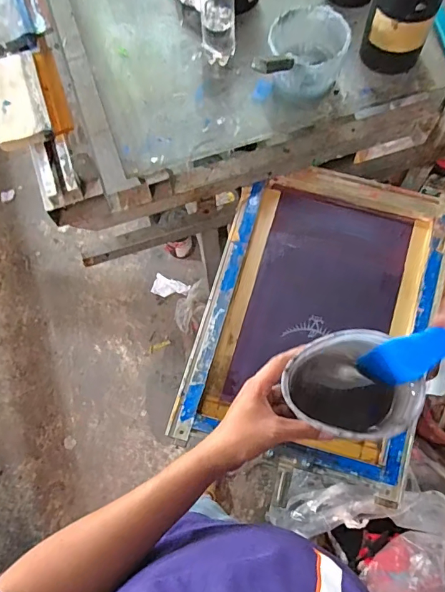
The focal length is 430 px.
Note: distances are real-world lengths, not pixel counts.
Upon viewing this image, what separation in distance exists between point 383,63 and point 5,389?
1373 mm

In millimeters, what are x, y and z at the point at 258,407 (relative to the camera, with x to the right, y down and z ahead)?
(38, 121, 442)

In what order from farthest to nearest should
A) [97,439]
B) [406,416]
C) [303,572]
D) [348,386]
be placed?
[97,439], [348,386], [406,416], [303,572]

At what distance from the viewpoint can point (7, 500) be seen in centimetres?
126.9

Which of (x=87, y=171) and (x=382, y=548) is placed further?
(x=382, y=548)

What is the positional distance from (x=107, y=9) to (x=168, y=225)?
41.7cm

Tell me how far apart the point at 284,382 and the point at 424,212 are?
0.532 metres

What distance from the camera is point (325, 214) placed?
841mm

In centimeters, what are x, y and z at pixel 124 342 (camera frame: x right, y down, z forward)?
(-33.8, 17.4, 148.7)

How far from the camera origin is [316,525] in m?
1.090

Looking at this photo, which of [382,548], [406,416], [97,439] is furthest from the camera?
[97,439]

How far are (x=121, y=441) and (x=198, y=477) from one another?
1.019 m

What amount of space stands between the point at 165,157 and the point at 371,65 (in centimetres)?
39.1

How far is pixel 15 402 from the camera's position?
4.585 ft

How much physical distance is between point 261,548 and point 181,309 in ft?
3.876

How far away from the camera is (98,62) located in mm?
842

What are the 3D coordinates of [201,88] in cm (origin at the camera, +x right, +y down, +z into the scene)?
(-3.5, -34.6, 80.6)

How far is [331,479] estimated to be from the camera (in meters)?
1.115

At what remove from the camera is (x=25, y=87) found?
29.88 inches

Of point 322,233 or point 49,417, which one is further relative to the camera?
point 49,417

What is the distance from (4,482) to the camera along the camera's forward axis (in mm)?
1291

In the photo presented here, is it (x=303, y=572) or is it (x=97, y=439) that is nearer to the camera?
(x=303, y=572)

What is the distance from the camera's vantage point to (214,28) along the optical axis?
0.782 metres
